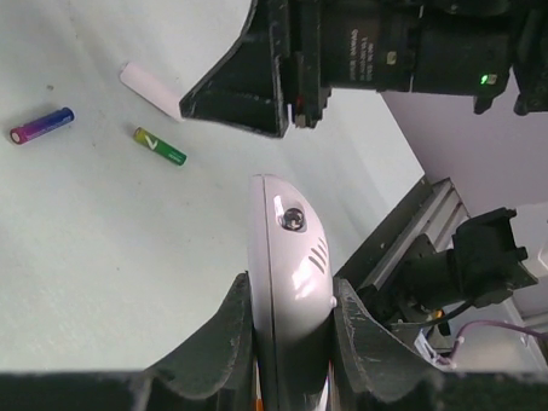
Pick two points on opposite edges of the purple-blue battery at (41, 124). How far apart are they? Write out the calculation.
Physical span ≈ 4.4 cm
Opposite edges: (11, 138), (72, 112)
Span in pixels = sqrt((72 - 11)^2 + (138 - 112)^2) = 66 px
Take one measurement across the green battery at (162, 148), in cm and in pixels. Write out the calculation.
Physical span ≈ 4.4 cm
Opposite edges: (134, 132), (184, 161)
Span in pixels = sqrt((184 - 134)^2 + (161 - 132)^2) = 58 px
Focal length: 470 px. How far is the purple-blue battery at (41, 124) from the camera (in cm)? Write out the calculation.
Depth = focal length * physical span / span in pixels = 470 * 4.4 / 66 = 31.3 cm
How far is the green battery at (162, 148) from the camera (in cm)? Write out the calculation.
Depth = focal length * physical span / span in pixels = 470 * 4.4 / 58 = 35.7 cm
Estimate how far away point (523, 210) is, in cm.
47.8
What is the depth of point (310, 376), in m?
0.108
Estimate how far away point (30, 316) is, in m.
0.262
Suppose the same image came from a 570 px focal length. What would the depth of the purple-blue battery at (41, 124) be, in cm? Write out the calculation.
Depth = focal length * physical span / span in pixels = 570 * 4.4 / 66 = 38.0 cm
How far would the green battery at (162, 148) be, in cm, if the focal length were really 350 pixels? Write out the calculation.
Depth = focal length * physical span / span in pixels = 350 * 4.4 / 58 = 26.6 cm
